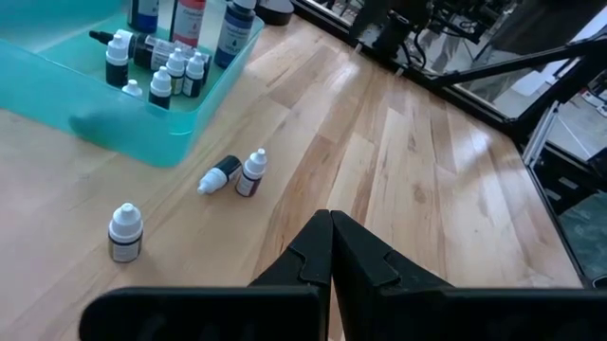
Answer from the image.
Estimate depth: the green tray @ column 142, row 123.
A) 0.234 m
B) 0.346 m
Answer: A) 0.234 m
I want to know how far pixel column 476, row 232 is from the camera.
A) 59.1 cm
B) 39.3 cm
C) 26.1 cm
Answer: B) 39.3 cm
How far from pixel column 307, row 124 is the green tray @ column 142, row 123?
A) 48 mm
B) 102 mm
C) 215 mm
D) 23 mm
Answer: C) 215 mm
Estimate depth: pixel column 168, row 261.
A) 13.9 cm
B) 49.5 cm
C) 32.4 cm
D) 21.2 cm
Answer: D) 21.2 cm
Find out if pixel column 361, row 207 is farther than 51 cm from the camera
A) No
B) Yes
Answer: A) No
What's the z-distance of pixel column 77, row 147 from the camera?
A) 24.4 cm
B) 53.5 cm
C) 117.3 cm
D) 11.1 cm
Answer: A) 24.4 cm
